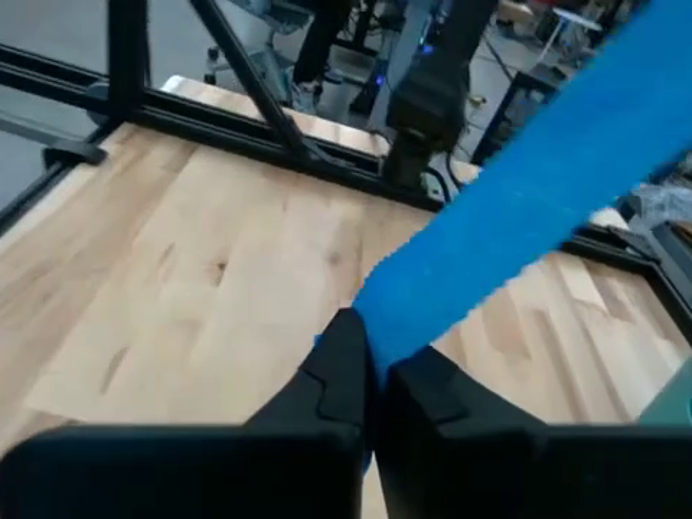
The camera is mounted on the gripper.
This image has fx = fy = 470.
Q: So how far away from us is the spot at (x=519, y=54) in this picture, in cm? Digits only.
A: 467.0
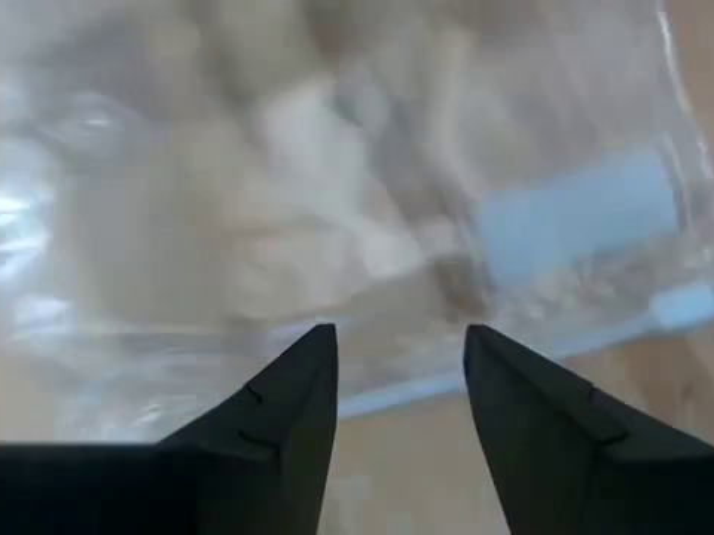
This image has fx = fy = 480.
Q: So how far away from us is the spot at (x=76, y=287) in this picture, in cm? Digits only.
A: 15.6
